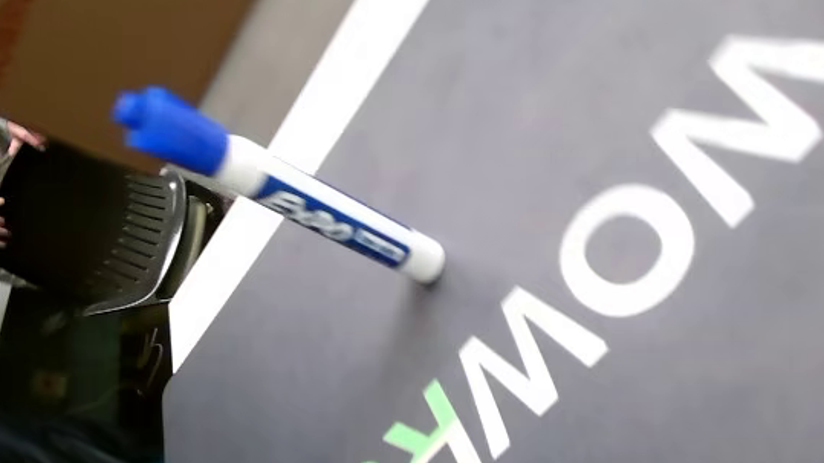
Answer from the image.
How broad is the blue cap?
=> My estimate is 1.7 centimetres.
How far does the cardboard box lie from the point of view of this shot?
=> Its depth is about 55.9 centimetres.
